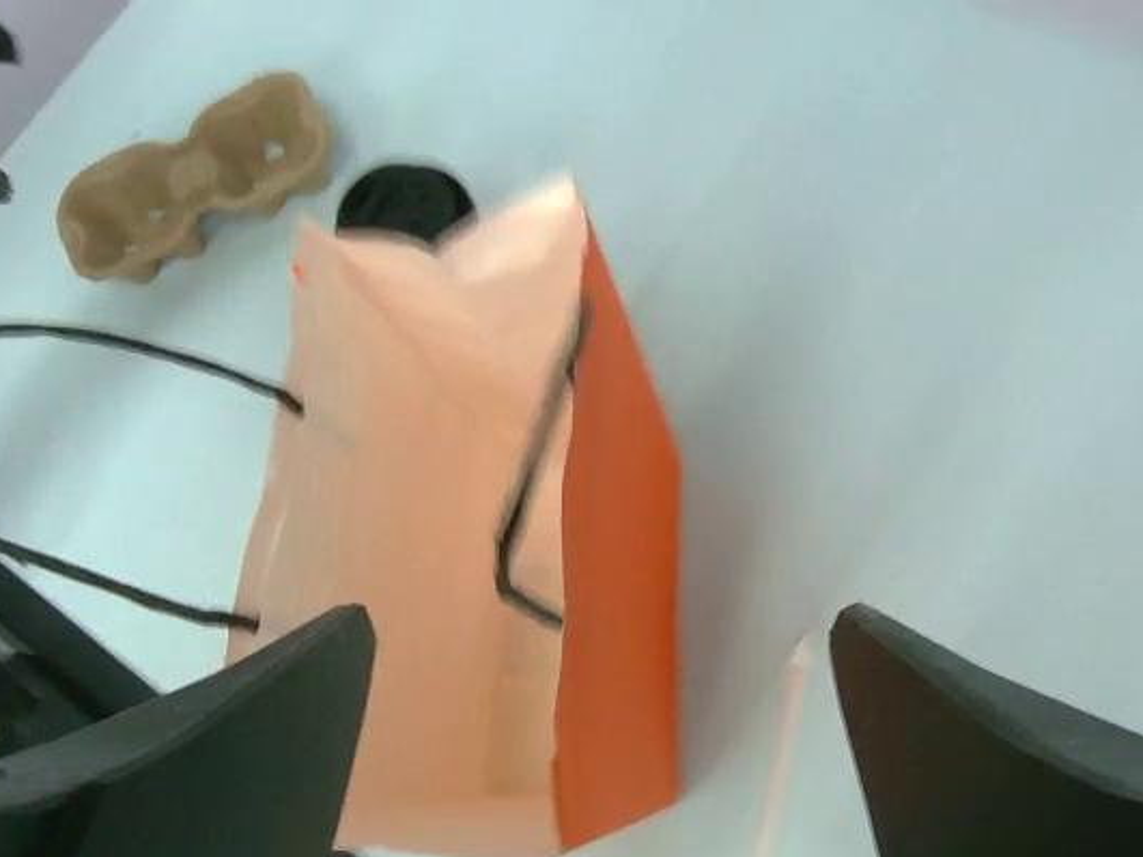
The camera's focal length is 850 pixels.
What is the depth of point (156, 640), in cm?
56.0
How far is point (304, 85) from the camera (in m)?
0.619
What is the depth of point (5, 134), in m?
0.726
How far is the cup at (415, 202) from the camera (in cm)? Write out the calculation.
Physical size ≈ 7.9 cm
Opposite edges: (346, 193), (471, 211)
Apparent size = sqrt((471 - 346)^2 + (211 - 193)^2) = 126 px
Distance = focal length * physical size / apparent size = 850 * 7.9 / 126 = 53.3 cm
